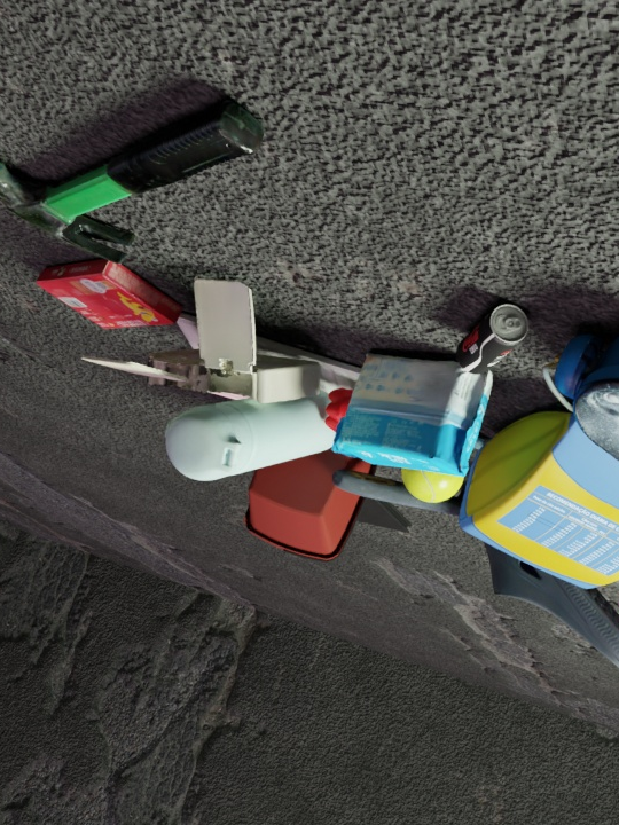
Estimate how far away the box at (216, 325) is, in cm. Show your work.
Opposite edges: (85, 357), (289, 399)
Actual size across the line of sight: about 18.6 cm
Apparent size = sqrt((289 - 85)^2 + (399 - 357)^2) = 208 px
Focal length: about 1050 px
Depth = focal length * actual size / apparent size = 1050 * 18.6 / 208 = 93.9 cm
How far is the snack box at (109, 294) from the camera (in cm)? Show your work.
Opposite edges: (36, 280), (181, 312)
Actual size across the line of sight: about 14.4 cm
Apparent size = sqrt((181 - 36)^2 + (312 - 280)^2) = 148 px
Depth = focal length * actual size / apparent size = 1050 * 14.4 / 148 = 102.2 cm
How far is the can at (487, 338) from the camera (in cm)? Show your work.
Opposite edges: (461, 369), (523, 310)
Actual size across the line of sight: about 6.5 cm
Apparent size = sqrt((523 - 461)^2 + (369 - 310)^2) = 86 px
Depth = focal length * actual size / apparent size = 1050 * 6.5 / 86 = 79.4 cm
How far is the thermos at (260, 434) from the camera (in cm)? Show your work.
Opposite edges: (165, 450), (323, 411)
Actual size across the line of sight: about 15.0 cm
Apparent size = sqrt((323 - 165)^2 + (450 - 411)^2) = 163 px
Depth = focal length * actual size / apparent size = 1050 * 15.0 / 163 = 96.6 cm
